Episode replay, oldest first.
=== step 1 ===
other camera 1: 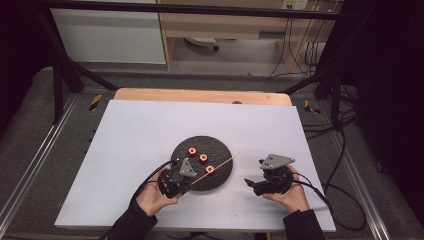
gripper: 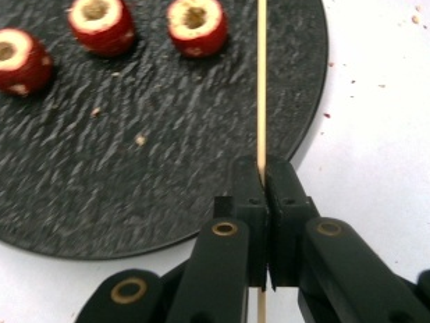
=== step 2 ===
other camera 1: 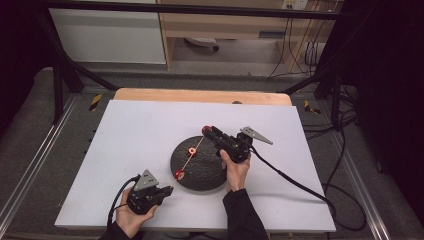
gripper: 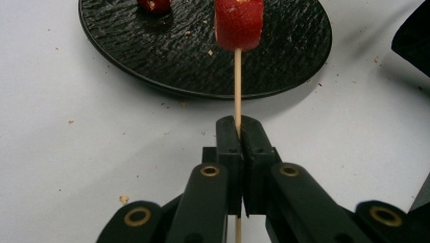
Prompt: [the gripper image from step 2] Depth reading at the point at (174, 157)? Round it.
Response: About 14 centimeters

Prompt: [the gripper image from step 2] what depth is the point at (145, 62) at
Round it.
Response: About 15 centimeters

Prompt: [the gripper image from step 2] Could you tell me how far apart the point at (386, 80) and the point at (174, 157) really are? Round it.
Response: About 20 centimeters

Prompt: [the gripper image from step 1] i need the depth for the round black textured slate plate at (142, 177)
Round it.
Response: About 14 centimeters

